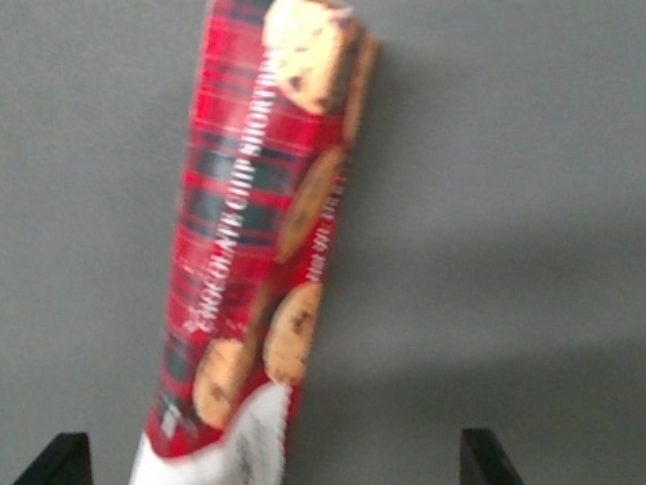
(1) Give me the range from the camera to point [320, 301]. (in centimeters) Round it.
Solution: 28cm.
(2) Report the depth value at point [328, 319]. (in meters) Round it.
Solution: 0.28m.
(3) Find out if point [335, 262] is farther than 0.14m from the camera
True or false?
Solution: True.
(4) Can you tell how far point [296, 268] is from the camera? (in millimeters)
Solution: 234mm.
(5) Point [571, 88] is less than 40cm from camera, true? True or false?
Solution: True.
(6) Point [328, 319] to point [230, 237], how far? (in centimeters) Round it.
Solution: 10cm.
